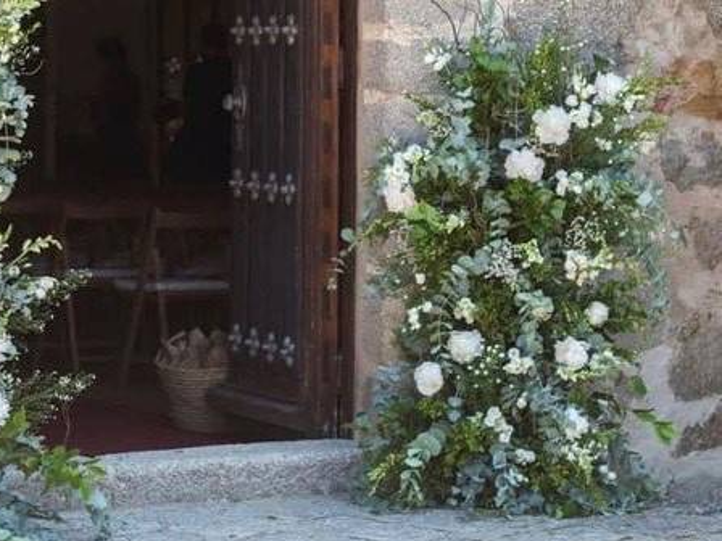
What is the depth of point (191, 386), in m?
12.534
